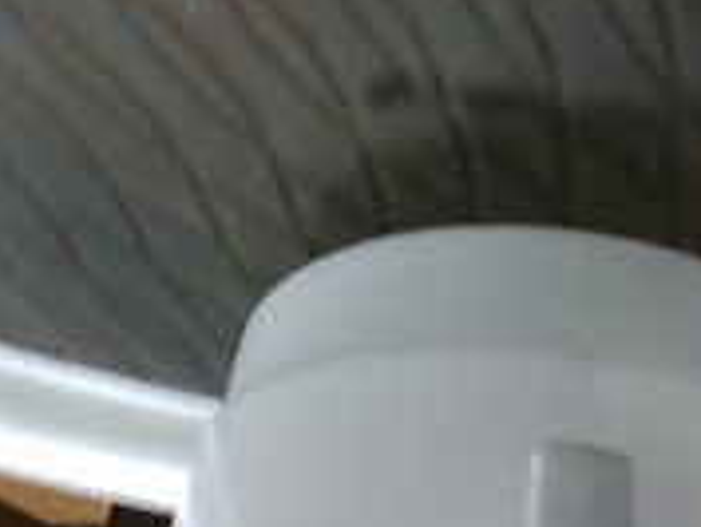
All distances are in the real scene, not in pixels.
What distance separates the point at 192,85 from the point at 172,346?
0.183 feet

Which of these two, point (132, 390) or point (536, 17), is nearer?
point (536, 17)

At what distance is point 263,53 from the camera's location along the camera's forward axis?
0.105 m

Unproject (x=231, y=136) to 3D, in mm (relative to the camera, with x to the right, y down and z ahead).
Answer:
(-11, -12, 116)

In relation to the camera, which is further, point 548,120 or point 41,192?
point 41,192

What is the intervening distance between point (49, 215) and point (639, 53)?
70mm

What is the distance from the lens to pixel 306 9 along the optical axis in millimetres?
99

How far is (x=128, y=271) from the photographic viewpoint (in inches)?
5.67

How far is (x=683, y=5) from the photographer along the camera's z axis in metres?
0.090

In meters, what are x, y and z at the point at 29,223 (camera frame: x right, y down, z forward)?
(-0.035, -0.004, 0.138)

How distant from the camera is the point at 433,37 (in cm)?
9.8

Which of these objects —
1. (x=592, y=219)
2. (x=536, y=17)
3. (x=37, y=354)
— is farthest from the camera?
(x=37, y=354)

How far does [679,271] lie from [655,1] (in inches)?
1.13

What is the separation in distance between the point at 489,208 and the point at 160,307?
5.0 cm

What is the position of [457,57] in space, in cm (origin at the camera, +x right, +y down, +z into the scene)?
(0.9, -1.7, 10.0)

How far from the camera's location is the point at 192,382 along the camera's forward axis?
168mm

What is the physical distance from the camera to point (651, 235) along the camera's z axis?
11.7cm

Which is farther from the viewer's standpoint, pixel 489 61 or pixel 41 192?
pixel 41 192

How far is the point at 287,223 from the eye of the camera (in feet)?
0.420

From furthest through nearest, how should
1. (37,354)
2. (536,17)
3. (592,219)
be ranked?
(37,354)
(592,219)
(536,17)

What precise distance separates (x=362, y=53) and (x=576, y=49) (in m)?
0.018

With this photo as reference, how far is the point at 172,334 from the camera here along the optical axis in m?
0.156

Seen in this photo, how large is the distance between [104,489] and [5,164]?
0.062m
